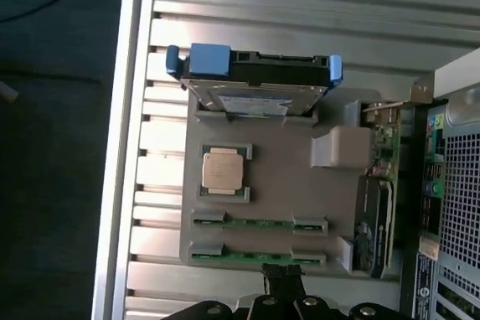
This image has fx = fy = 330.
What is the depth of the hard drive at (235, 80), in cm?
22.7
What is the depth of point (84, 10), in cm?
124.3
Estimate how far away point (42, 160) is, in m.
1.217
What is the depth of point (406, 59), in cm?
38.4
